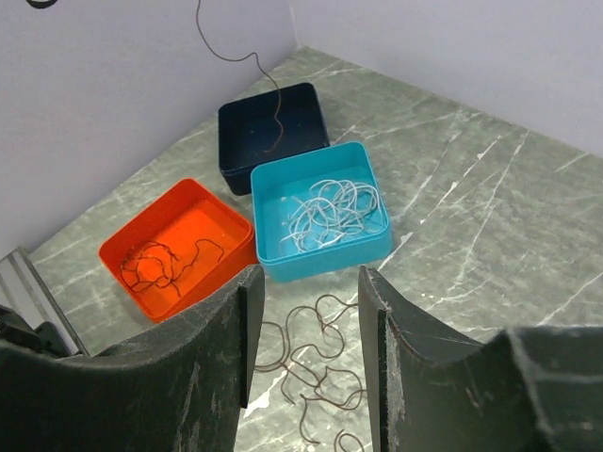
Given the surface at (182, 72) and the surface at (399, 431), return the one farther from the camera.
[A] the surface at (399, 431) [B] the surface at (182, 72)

[B]

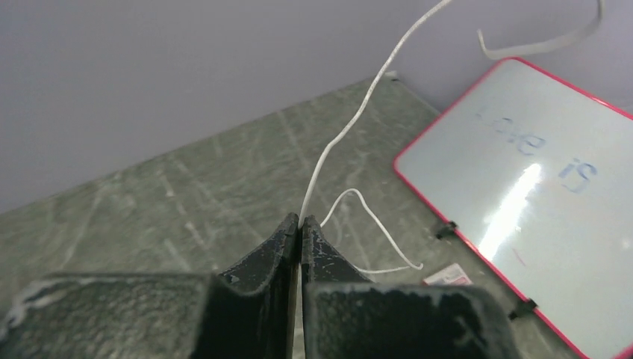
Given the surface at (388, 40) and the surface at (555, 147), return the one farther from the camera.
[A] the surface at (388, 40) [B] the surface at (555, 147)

[A]

